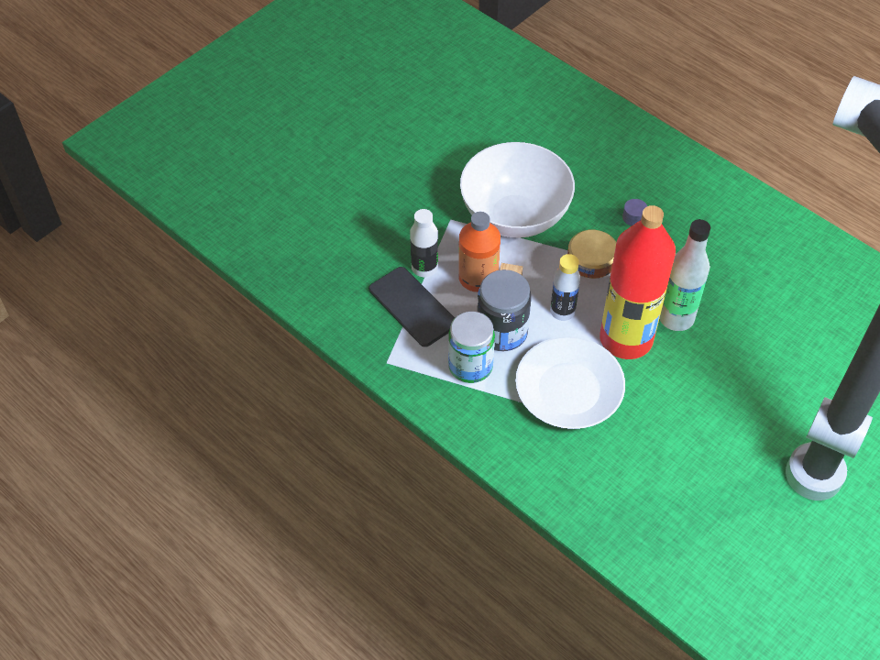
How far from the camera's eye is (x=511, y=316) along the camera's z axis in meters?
1.895

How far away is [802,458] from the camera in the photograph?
1.824 m

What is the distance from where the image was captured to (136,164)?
2217mm

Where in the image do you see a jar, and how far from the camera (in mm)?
(471,346), 1858 mm

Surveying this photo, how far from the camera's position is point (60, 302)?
2.862 m

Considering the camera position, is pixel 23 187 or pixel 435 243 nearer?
pixel 435 243

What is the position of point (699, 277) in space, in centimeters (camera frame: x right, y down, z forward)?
(40.3, -8.2, 188.7)

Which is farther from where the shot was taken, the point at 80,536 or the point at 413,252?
the point at 80,536

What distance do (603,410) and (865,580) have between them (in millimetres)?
453

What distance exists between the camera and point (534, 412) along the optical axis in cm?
188.6

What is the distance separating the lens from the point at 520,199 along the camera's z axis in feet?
7.086

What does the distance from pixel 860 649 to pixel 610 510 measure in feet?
1.290

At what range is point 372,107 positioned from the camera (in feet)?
7.539

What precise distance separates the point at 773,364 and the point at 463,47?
895 millimetres

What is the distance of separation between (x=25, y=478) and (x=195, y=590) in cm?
47.0

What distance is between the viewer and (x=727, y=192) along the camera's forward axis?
217.2cm

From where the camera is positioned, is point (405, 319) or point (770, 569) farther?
point (405, 319)

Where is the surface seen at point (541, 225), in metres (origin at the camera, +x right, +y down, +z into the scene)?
(0.169, -0.175, 2.031)

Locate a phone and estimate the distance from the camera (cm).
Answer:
[412,306], 202.1 cm
